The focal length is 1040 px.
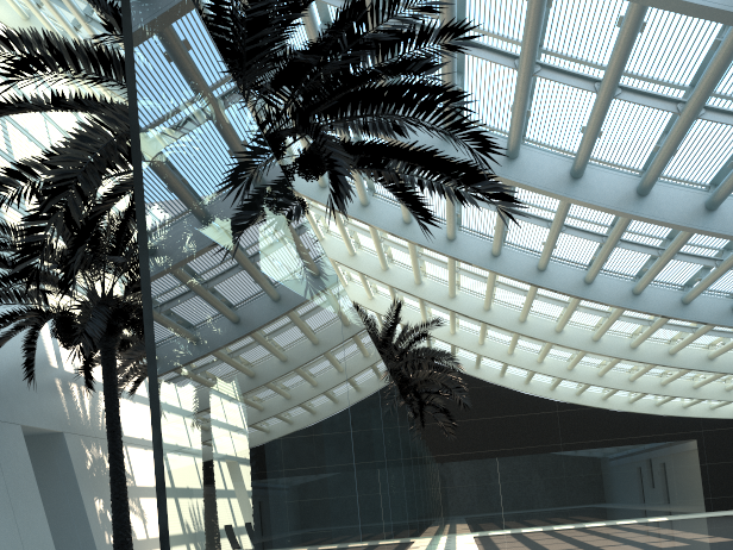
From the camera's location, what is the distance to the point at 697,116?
12162 millimetres

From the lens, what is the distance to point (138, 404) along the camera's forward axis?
25036 millimetres

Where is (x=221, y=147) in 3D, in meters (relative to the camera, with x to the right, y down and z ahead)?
(-0.41, -0.35, 2.97)

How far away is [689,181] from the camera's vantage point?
596 inches

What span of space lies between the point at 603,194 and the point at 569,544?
12.4 m

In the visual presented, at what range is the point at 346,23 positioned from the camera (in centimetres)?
821

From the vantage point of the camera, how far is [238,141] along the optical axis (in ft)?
10.7

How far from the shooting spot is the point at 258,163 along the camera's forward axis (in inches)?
142

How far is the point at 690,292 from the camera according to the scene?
19975mm

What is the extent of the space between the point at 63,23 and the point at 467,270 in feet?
33.6

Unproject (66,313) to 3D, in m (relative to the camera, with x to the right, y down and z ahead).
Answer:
(-4.44, 0.57, 15.22)

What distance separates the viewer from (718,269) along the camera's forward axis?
708 inches

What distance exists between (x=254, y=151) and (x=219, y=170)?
2.15ft

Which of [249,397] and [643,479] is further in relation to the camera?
[643,479]

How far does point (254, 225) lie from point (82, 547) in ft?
55.6

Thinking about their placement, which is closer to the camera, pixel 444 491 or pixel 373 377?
pixel 373 377

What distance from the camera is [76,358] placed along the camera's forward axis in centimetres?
2157

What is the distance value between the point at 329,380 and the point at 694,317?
17.0 m

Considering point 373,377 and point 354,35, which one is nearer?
point 373,377

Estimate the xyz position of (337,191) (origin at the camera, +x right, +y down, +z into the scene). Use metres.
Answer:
(-0.23, -0.63, 8.04)

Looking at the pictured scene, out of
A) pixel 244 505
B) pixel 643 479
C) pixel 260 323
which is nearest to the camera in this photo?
pixel 244 505

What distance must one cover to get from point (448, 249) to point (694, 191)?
23.1ft

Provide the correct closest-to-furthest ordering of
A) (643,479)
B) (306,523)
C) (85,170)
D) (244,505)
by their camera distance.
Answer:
1. (244,505)
2. (306,523)
3. (85,170)
4. (643,479)
